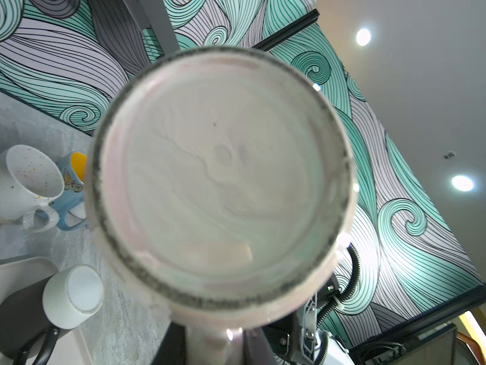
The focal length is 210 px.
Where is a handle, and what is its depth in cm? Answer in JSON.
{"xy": [52, 214], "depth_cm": 31.9}
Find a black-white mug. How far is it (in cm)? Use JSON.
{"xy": [48, 308], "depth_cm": 25.7}
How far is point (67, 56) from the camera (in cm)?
50.1
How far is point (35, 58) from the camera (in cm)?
47.1
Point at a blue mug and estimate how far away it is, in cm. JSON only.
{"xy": [70, 164], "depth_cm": 37.0}
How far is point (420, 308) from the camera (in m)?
0.657
